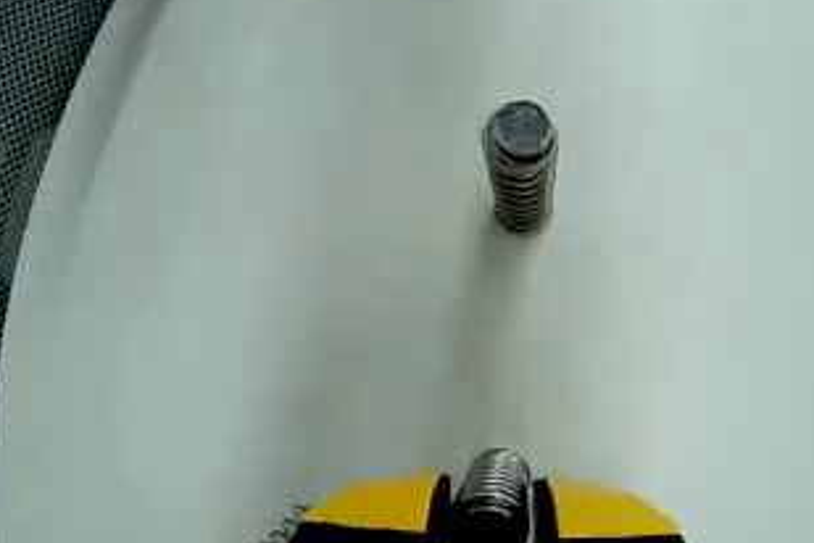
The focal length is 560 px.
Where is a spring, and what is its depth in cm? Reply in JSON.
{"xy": [520, 138], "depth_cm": 10.8}
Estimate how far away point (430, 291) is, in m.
0.160
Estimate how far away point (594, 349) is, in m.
0.152
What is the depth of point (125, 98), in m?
0.188
